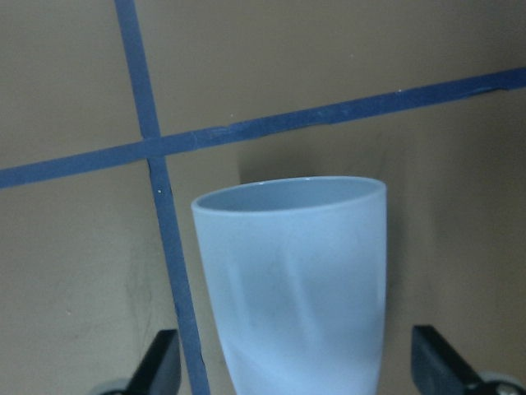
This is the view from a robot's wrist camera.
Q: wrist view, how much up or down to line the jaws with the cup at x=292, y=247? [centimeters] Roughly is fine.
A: 4 cm up
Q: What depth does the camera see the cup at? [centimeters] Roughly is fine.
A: 14 cm
